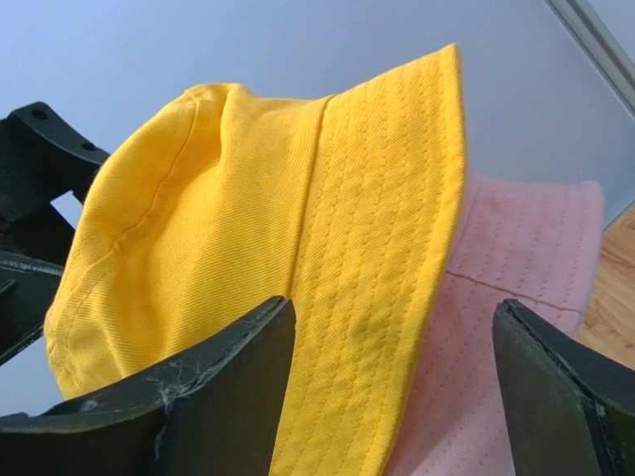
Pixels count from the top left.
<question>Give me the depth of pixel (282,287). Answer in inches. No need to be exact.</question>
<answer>Around 7 in.</answer>
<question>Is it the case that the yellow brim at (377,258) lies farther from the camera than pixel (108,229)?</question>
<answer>No.</answer>
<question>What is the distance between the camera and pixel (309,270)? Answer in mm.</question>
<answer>The camera is 179 mm from pixel (309,270).</answer>
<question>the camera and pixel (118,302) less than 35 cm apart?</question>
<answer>Yes.</answer>
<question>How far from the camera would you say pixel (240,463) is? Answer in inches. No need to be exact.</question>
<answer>Approximately 4 in.</answer>
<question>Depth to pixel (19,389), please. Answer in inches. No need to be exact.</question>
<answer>About 32 in.</answer>
